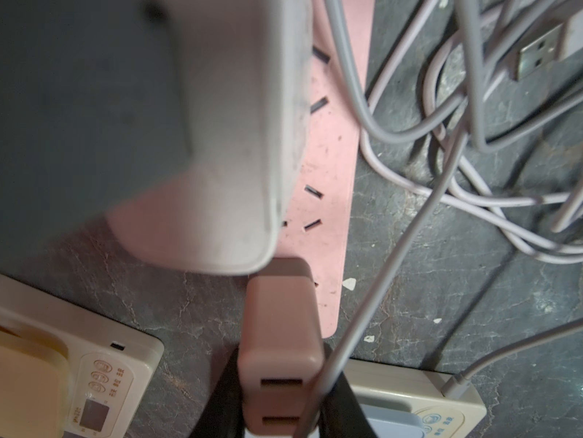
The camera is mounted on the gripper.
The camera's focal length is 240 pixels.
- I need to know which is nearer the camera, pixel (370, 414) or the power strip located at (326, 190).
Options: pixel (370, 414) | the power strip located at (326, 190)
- the power strip located at (326, 190)
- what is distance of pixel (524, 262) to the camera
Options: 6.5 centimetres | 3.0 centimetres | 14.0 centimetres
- 14.0 centimetres
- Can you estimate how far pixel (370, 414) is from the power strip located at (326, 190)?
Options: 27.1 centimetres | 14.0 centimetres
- 14.0 centimetres
